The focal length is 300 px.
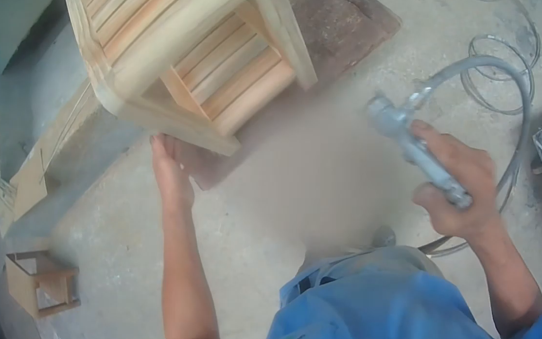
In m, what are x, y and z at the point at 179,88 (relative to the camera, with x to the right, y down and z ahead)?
(-0.230, -0.200, 0.697)

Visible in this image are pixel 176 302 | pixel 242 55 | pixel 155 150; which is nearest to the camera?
pixel 176 302

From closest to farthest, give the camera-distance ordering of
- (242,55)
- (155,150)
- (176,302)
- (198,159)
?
(176,302) < (155,150) < (242,55) < (198,159)

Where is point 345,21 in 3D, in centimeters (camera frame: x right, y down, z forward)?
(20.0, -42.2, 75.3)

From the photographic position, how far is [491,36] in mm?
1201

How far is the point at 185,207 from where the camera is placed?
0.442 metres

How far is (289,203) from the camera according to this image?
55.21 inches

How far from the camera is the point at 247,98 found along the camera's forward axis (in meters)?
0.652

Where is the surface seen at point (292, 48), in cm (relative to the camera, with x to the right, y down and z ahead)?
(3.8, -23.4, 54.4)

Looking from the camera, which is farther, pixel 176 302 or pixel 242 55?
pixel 242 55

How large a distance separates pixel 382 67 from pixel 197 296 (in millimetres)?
1335

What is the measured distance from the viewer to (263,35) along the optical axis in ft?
2.193

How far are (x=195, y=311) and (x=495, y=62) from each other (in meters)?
0.454

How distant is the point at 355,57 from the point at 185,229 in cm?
60.1

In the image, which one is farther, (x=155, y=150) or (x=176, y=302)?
(x=155, y=150)

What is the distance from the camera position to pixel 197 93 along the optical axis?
683mm

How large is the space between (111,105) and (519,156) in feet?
1.835

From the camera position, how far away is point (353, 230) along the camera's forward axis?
1378mm

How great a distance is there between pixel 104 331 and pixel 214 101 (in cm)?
209.9

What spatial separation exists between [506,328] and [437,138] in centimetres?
28.5

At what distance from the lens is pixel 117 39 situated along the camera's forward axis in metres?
0.364

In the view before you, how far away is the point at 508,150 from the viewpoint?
43.33 inches
